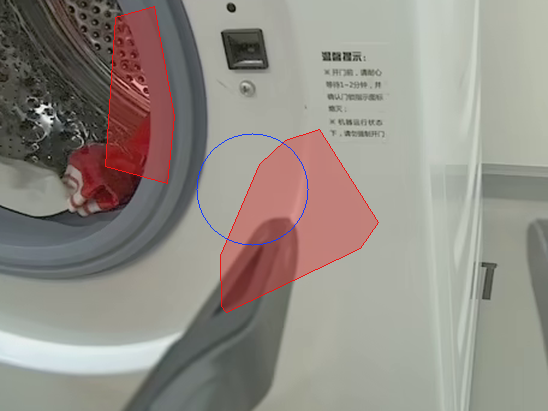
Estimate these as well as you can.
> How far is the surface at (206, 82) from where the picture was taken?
approx. 325mm
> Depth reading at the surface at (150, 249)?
approx. 401mm
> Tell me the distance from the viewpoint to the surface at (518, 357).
approx. 662mm
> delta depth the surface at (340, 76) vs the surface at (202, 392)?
approx. 202mm
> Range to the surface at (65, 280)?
approx. 446mm
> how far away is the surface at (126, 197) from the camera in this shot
approx. 487mm
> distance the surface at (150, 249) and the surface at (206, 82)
approx. 128mm
